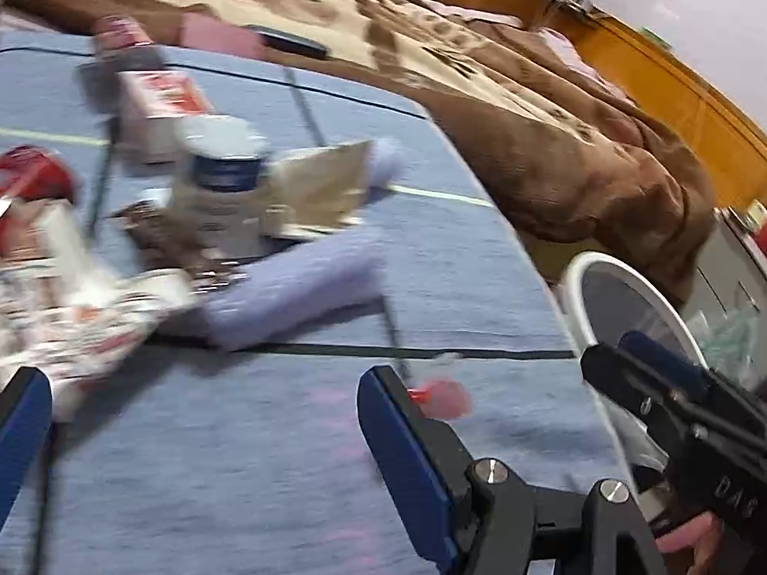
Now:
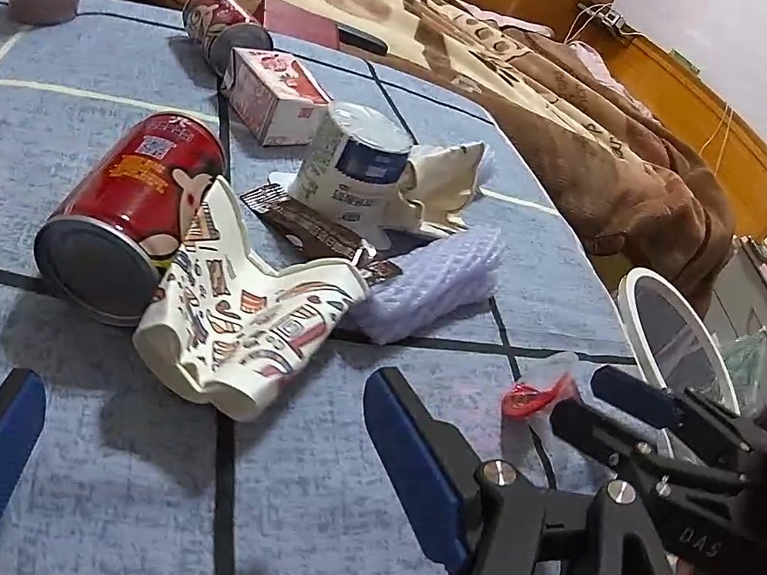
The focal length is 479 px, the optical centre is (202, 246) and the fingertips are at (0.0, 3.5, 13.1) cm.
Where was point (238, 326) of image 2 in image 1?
[64, 335]
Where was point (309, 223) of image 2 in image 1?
[165, 235]
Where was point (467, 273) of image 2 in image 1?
[335, 275]
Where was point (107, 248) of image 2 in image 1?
out of view
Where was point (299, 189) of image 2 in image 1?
[170, 203]
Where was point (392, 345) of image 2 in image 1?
[244, 352]
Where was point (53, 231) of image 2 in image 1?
out of view
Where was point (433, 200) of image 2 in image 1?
[312, 202]
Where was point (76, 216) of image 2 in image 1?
out of view
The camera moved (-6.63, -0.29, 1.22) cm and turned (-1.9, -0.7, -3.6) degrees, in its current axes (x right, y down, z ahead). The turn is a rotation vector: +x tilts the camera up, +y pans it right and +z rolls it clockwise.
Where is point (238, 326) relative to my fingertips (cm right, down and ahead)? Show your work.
Same point in image 1: (64, 335)
Lens distortion: small
Corrected for the turn = (64, 335) rotated by (1.9, 0.7, 3.6) degrees = (66, 310)
Parallax in x = 66 − 238 = -172 px
Pixels from centre = 66 − 202 = -136 px
Depth = (focal length × move right − pixels from centre × move ahead) ÷ parallax = (479 × (-6.63) − (-136) × 1.22) ÷ (-172) = (-3175.77 − (-165.92)) ÷ (-172) = -3009.85 ÷ (-172) = 17.5 cm
Right of the camera = (x − centre x) × depth ÷ focal length = (238 − 202) × 17.5 ÷ 479 = 1.3 cm
Down from the camera = (y − centre y) × depth ÷ focal length = (326 − 246) × 17.5 ÷ 479 = 2.9 cm
Offset = (right, down, depth) − fingertips = (1.3, 2.9, 17.5) − (0.0, 3.5, 13.1) = (1.3, -0.6, 4.4) cm
Between the fingers? no
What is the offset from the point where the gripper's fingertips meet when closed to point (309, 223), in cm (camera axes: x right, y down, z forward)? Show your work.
Same point in image 1: (165, 235)
Lens distortion: small
Corrected for the turn = (165, 235) rotated by (1.9, 0.7, 3.6) degrees = (172, 217)
Parallax in x = 172 − 309 = -137 px
Pixels from centre = 172 − 202 = -30 px
Depth = (focal length × move right − pixels from centre × move ahead) ÷ parallax = (479 × (-6.63) − (-30) × 1.22) ÷ (-137) = (-3175.77 − (-36.6)) ÷ (-137) = -3139.17 ÷ (-137) = 22.9 cm
Right of the camera ≈ 5.3 cm
Down from the camera ≈ -1.1 cm
Offset = (right, down, depth) − fingertips = (5.3, -1.1, 22.9) − (0.0, 3.5, 13.1) = (5.3, -4.6, 9.8) cm
Between the fingers? no
